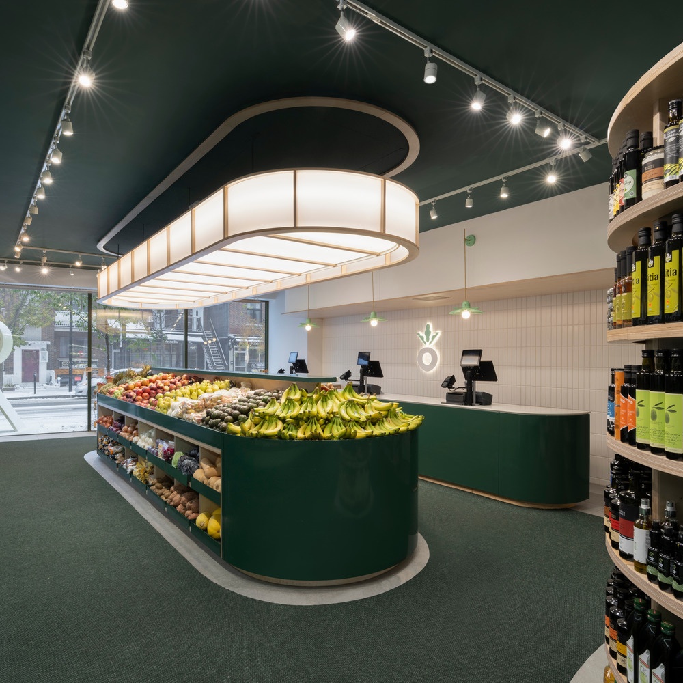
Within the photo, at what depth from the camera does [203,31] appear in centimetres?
281

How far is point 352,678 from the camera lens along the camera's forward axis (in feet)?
8.31

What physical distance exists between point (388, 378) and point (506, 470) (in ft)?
13.1

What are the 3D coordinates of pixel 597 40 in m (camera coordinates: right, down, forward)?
(1.53, -1.79, 2.89)

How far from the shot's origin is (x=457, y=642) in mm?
2854

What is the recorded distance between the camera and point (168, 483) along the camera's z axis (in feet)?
17.9

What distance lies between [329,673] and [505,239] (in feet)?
16.9

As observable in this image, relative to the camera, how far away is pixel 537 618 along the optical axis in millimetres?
3117

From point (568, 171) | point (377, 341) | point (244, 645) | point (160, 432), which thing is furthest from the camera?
point (377, 341)

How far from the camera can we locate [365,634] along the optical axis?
2941 mm

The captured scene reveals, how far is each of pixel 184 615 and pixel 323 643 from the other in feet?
3.16

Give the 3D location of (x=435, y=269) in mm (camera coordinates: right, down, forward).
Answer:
(1351, -1036, 6984)

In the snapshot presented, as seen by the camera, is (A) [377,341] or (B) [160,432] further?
(A) [377,341]

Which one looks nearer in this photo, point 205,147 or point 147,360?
point 205,147

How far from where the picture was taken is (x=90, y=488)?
20.5 ft

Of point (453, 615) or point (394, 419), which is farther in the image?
point (394, 419)

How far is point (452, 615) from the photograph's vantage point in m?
3.15

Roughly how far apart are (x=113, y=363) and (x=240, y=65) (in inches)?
358

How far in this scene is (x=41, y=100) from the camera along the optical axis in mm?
3643

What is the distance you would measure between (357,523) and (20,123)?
4224mm

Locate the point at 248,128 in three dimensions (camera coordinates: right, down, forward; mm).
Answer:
(-788, -1804, 4105)

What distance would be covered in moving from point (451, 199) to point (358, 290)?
2.96 metres

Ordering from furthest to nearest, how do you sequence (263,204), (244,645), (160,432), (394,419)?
1. (160,432)
2. (394,419)
3. (263,204)
4. (244,645)
